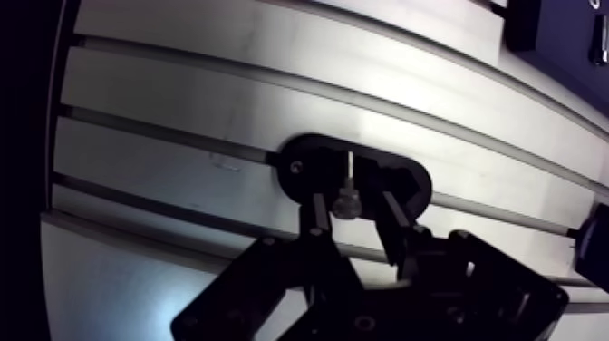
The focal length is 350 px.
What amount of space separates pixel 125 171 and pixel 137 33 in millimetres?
92

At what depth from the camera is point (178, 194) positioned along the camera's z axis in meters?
0.219

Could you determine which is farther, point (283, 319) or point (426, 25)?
point (283, 319)

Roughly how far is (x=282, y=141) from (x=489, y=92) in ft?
0.500

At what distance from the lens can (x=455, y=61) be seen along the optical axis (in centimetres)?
21.6

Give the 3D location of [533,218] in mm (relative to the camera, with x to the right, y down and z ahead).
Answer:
(206, 38, 243)

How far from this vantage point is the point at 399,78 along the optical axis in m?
0.211

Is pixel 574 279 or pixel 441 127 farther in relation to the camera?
pixel 574 279

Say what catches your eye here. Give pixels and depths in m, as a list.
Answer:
- black oval holder plate [405,181]: 0.215 m
- small silver bolt [347,201]: 0.172 m

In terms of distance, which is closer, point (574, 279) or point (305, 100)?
point (305, 100)

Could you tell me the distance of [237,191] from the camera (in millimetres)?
221

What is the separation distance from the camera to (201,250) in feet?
0.750

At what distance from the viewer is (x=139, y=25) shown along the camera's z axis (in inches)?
7.63

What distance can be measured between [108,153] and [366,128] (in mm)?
171

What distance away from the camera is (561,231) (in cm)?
25.3

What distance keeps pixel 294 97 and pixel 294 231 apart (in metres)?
0.087

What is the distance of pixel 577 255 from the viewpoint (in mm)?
249

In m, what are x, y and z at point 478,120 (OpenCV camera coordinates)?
(0.132, -0.038, 0.219)
